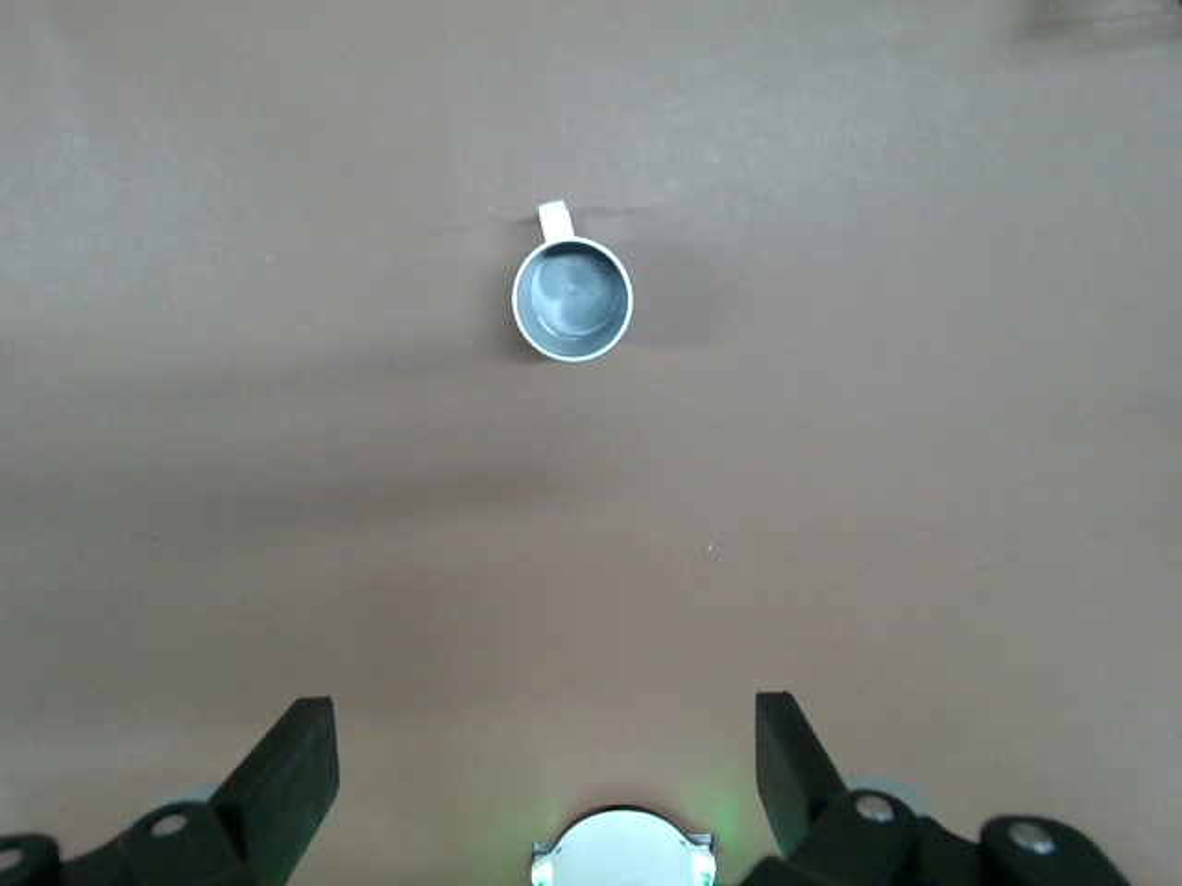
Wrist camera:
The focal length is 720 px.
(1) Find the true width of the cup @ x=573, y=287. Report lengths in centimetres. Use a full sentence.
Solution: The true width of the cup @ x=573, y=287 is 8.9 centimetres.
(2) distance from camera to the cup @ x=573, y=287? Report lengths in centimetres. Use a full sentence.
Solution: The cup @ x=573, y=287 has a depth from the camera of 56.9 centimetres.
